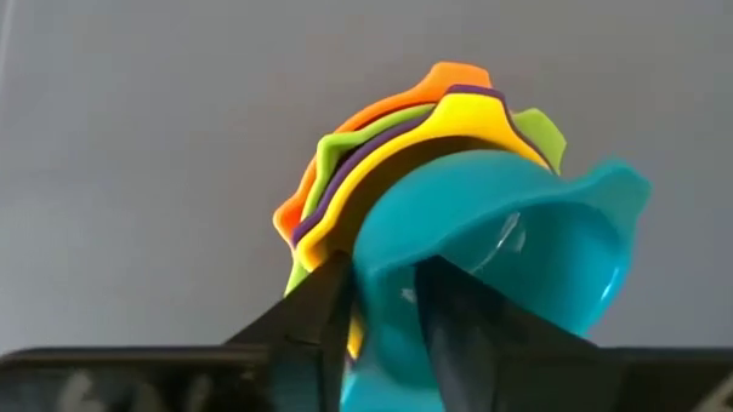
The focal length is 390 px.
**Question:** Tell me the horizontal and vertical moves to align the end effector with the teal cup seen at [527, 242]. Measure in inches.
**Answer:** Adjust 1.6 inches to the right and 0.2 inches up.

